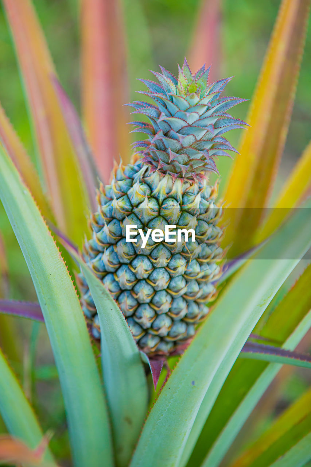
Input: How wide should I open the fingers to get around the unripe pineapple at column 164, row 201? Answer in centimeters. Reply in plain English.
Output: Around 9.8 centimetres, I'd say.
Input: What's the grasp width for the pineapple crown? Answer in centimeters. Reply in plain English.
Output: The pineapple crown: about 9.5 centimetres.
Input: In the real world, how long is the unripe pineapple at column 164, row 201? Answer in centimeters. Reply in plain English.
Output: around 23.6 centimetres
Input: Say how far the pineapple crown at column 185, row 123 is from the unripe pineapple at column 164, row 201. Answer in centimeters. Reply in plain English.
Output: About 6.3 centimetres apart.
